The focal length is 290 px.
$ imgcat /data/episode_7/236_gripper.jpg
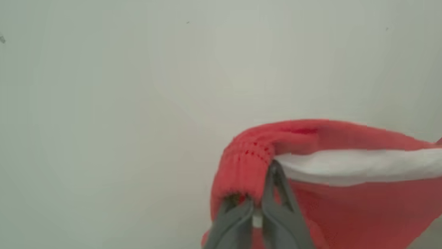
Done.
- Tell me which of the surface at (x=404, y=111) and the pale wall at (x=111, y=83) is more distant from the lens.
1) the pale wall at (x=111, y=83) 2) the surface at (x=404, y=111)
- 2) the surface at (x=404, y=111)
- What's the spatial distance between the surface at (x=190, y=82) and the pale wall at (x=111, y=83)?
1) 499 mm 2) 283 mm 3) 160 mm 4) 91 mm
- 4) 91 mm
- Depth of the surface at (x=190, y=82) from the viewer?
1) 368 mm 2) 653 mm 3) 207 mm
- 1) 368 mm
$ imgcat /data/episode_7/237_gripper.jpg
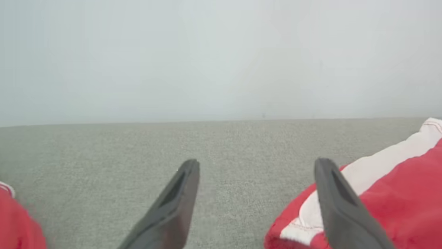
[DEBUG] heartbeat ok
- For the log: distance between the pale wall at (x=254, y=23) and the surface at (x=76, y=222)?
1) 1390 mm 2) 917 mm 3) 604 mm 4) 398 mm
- 4) 398 mm
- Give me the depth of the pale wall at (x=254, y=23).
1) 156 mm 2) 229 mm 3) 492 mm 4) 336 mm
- 3) 492 mm
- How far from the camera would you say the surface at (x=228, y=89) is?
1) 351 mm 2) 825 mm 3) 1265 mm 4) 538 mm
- 4) 538 mm
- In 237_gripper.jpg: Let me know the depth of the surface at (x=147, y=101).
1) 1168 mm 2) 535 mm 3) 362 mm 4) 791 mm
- 2) 535 mm
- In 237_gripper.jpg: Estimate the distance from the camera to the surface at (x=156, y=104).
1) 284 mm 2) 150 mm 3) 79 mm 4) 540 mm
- 4) 540 mm
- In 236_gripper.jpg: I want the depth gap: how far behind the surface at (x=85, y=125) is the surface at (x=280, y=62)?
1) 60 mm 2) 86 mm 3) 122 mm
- 3) 122 mm
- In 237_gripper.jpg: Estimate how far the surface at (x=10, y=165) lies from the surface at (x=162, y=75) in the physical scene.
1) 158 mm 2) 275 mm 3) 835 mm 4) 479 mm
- 2) 275 mm
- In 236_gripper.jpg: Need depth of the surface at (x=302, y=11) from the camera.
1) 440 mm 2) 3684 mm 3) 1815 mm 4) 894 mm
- 1) 440 mm
